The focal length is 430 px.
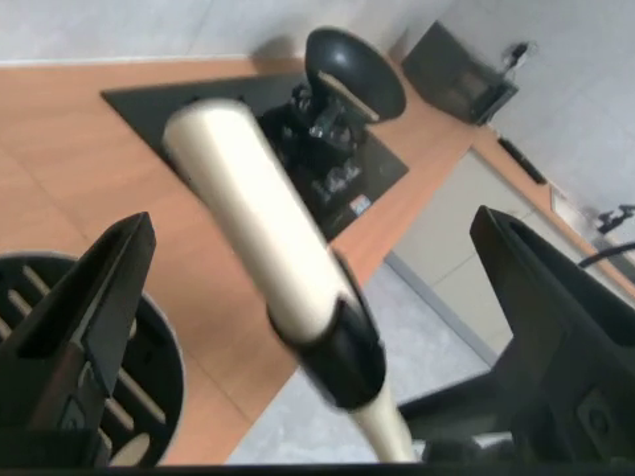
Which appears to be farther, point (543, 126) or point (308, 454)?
point (543, 126)

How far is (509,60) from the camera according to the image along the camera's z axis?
79.09 inches

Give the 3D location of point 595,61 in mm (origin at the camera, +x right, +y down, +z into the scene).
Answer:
(1176, -749, 1897)

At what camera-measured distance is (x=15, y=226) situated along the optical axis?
435mm

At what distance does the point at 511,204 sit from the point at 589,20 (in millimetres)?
820

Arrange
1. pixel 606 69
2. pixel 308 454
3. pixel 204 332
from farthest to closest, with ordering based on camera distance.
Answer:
pixel 606 69, pixel 308 454, pixel 204 332

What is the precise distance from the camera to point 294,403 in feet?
4.93

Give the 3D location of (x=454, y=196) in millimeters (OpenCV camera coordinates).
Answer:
(601, -186, 1951)

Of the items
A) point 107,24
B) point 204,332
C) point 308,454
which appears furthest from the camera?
point 308,454

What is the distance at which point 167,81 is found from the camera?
0.77 meters

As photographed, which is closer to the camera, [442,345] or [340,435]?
[340,435]

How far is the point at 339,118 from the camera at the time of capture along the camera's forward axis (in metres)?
0.90

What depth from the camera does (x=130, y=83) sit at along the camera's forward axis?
2.312 feet

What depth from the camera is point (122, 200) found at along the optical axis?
55.2 cm

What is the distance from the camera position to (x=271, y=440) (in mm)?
1364

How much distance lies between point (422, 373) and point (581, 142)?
1277mm

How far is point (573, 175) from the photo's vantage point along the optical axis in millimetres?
2091

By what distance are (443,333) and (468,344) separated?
147 mm

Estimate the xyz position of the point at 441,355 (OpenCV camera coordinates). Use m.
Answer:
(0.600, 0.573, 2.141)

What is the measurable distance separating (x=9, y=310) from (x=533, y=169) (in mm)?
2191

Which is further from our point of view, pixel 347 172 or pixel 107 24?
pixel 347 172

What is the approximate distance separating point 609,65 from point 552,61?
213 mm

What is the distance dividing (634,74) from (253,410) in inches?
84.26
